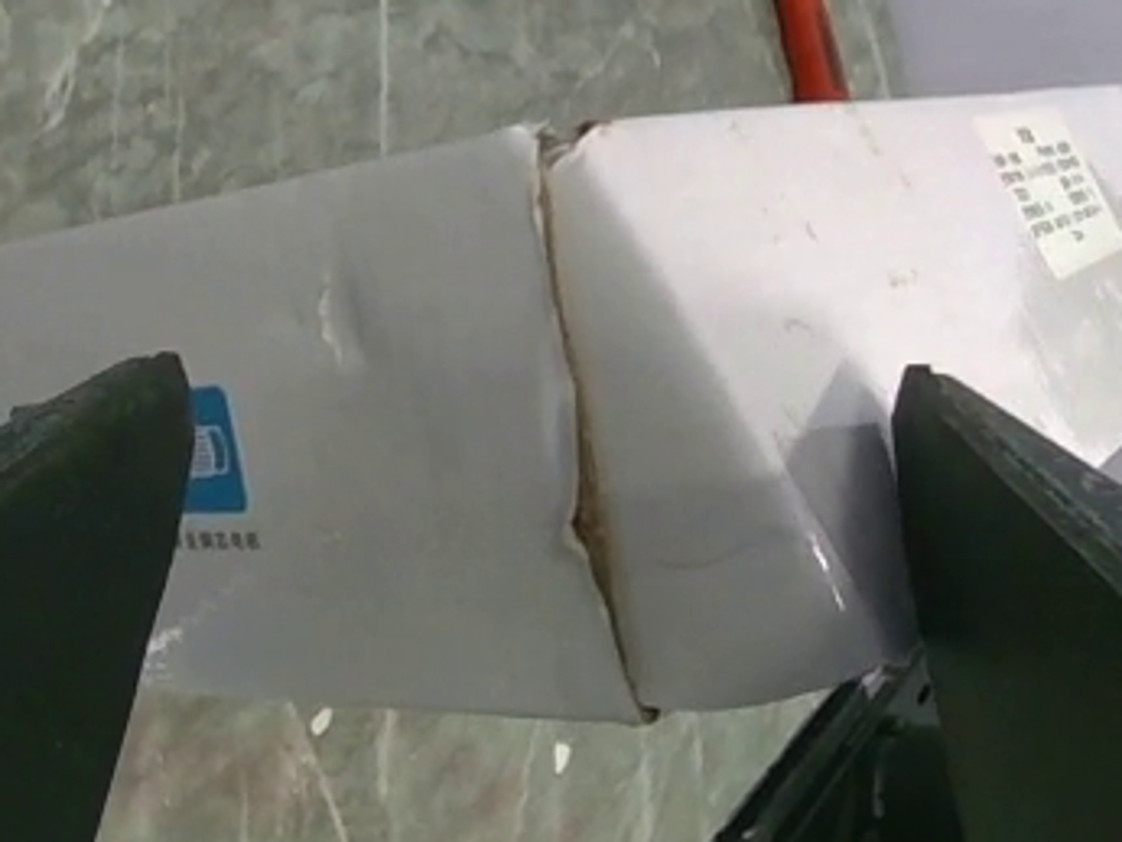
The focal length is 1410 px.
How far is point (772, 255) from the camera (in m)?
0.148
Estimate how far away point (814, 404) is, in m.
0.140
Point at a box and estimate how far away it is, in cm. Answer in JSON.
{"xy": [544, 342], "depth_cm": 13.5}
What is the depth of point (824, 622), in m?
0.128
